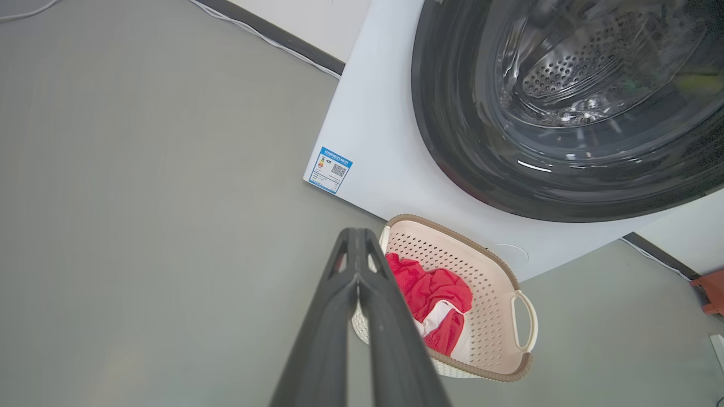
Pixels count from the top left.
need distance the spot at pixel (236, 78) to the spot at pixel (249, 85)
I need it in m.
=> 0.039
Give me the depth of the spot at pixel (305, 155). I need it in m.
=> 0.691
What's the range from the camera to the spot at pixel (236, 78) (m)?
=> 0.760
Let me know the depth of the spot at pixel (655, 105). I need it in m.
=> 0.373
Is the spot at pixel (122, 390) further away from the camera than the spot at pixel (107, 59)? Write 1 for yes and 0 for no.
=> 0
